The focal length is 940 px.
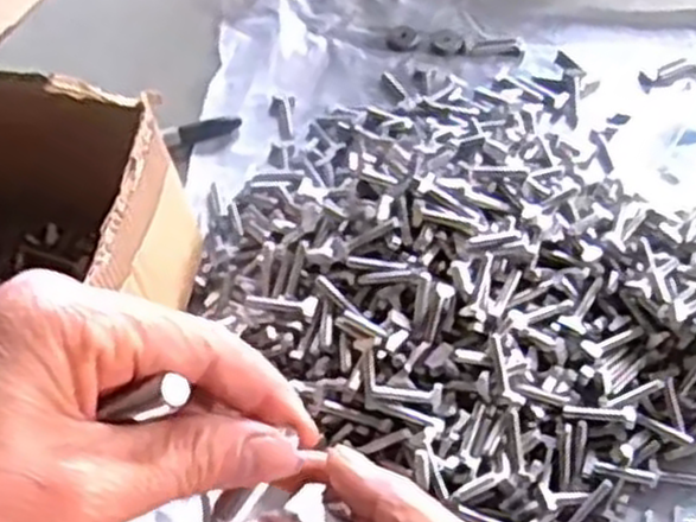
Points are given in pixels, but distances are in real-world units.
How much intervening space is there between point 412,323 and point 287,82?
0.349 m

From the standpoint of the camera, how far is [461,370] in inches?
27.70

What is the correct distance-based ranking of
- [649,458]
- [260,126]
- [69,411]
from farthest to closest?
1. [260,126]
2. [649,458]
3. [69,411]

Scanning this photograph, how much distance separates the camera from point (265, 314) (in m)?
0.752

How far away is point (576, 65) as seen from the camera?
0.963 metres

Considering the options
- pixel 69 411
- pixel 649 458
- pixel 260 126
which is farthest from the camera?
pixel 260 126

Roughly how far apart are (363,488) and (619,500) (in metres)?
0.449

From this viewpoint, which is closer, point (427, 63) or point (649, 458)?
point (649, 458)

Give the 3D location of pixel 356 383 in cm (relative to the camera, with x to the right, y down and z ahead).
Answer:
(0.9, 9.3, 70.7)

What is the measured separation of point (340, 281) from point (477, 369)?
0.134m

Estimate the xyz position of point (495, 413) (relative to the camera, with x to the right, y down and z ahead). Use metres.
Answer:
(0.112, 0.115, 0.694)

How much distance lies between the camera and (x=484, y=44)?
3.209ft

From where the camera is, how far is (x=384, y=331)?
0.716 metres

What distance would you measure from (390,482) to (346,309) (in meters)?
0.448

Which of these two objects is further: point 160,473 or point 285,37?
point 285,37

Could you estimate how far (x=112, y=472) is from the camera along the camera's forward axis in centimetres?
22.0

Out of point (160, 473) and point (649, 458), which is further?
point (649, 458)

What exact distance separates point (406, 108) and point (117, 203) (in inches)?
13.73

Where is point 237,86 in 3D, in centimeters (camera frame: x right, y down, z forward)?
(-10.2, -16.9, 97.1)

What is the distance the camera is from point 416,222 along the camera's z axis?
750 millimetres

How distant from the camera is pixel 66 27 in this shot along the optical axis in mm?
1027

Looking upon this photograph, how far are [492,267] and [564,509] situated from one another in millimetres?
196

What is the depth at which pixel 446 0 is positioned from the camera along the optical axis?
100.7 centimetres
